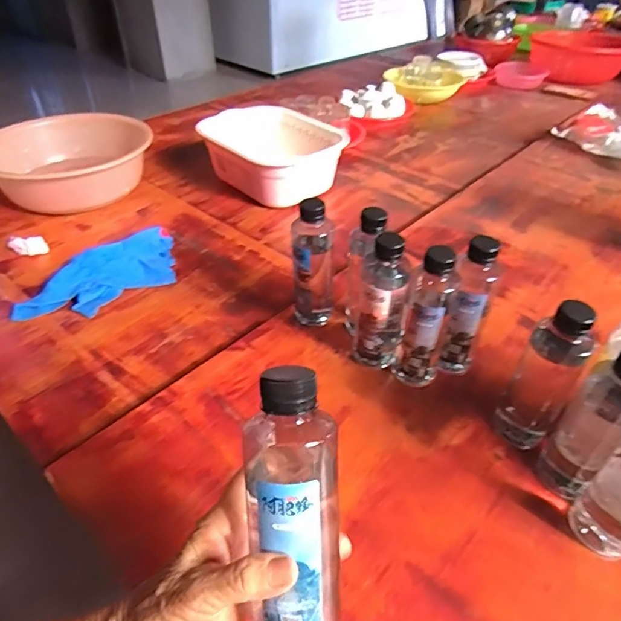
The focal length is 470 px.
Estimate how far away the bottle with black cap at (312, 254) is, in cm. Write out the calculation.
Edge pixels: (312, 197), (312, 325)
Physical span ≈ 16.9 cm
Span in pixels = 325 − 197 = 128 px
Depth = focal length × physical span ÷ span in pixels = 470 × 16.9 ÷ 128 = 62.1 cm
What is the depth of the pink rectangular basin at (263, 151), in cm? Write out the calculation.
Edge pixels: (202, 138), (349, 138)
Physical span ≈ 31.7 cm
Span in pixels = 349 − 202 = 147 px
Depth = focal length × physical span ÷ span in pixels = 470 × 31.7 ÷ 147 = 101.4 cm
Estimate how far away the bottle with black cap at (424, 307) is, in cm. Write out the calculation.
Edge pixels: (443, 245), (409, 385)
Physical span ≈ 16.4 cm
Span in pixels = √((443 − 409)² + (385 − 245)²) = 144 px
Depth = focal length × physical span ÷ span in pixels = 470 × 16.4 ÷ 144 = 53.5 cm
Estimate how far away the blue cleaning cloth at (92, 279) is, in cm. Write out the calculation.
Edge pixels: (10, 316), (172, 248)
Physical span ≈ 27.8 cm
Span in pixels = √((172 − 10)² + (316 − 248)²) = 176 px
Depth = focal length × physical span ÷ span in pixels = 470 × 27.8 ÷ 176 = 74.2 cm
